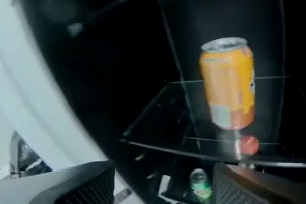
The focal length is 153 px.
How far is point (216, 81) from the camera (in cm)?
18.2
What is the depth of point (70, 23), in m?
0.197
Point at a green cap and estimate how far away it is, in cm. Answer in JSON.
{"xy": [201, 184], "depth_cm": 44.4}
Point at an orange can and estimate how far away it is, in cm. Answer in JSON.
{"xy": [228, 84], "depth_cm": 17.8}
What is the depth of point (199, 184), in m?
0.444
